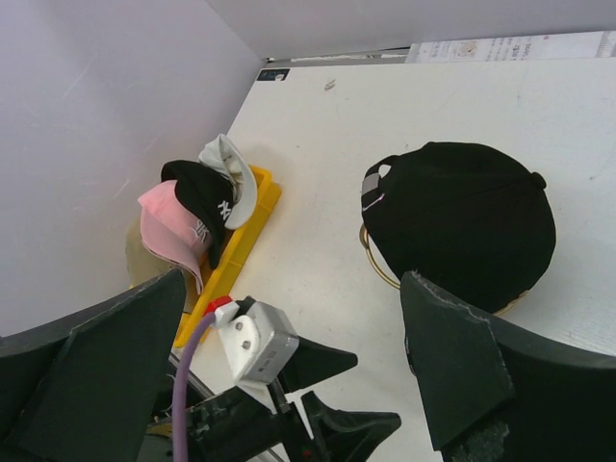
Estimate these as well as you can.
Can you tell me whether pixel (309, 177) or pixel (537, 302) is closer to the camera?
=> Pixel (537, 302).
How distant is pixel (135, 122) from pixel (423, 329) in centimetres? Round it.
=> 88 centimeters.
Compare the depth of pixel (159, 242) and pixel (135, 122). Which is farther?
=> Pixel (135, 122).
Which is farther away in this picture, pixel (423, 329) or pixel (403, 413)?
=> Pixel (403, 413).
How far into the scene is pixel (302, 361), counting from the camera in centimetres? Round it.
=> 37 centimeters.
